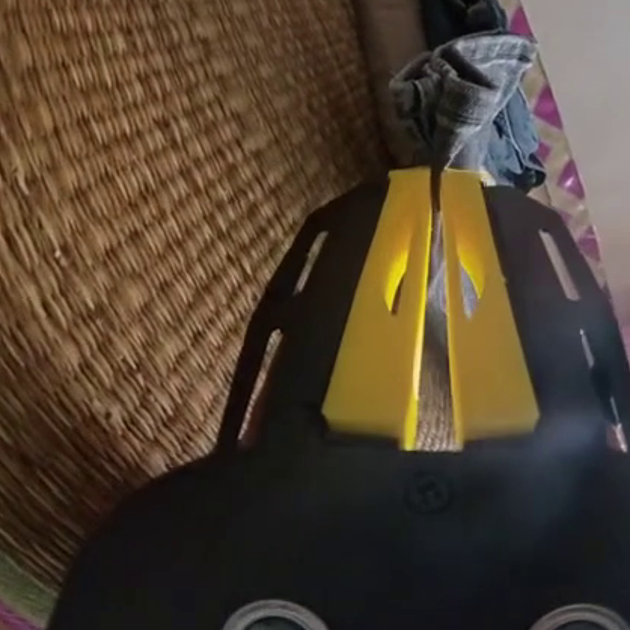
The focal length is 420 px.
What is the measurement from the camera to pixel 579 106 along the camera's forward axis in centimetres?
198.3

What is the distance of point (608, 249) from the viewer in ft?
8.248

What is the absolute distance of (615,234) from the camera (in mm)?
2417

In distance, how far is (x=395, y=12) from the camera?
29.1cm

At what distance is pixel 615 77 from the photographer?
176.5 centimetres

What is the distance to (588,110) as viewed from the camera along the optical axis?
1.976 m

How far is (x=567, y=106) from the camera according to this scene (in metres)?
2.020

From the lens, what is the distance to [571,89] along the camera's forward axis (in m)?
1.940
